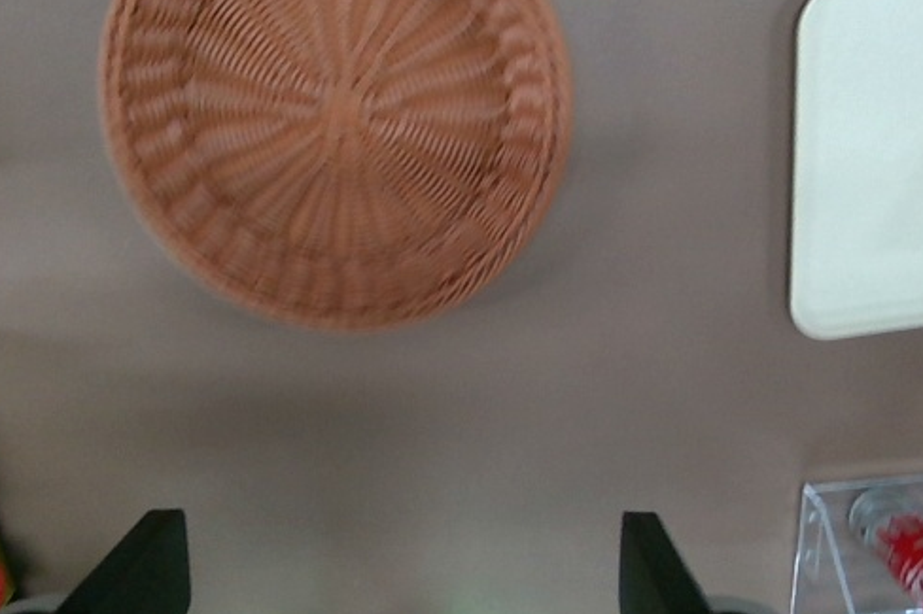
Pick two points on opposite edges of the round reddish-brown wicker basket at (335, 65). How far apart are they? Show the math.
Actual span ≈ 28.6 cm
Edges: (103, 89), (568, 89)
Span in pixels = 568 − 103 = 465 px
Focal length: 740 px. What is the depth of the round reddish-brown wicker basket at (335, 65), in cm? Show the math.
Distance from the camera = focal length × actual span ÷ span in pixels = 740 × 28.6 ÷ 465 = 45.5 cm
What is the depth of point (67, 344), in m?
0.57
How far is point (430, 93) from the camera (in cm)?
49.4
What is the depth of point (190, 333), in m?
0.57
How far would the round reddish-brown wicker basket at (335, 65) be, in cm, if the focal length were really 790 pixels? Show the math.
Distance from the camera = focal length × actual span ÷ span in pixels = 790 × 28.6 ÷ 465 = 48.6 cm
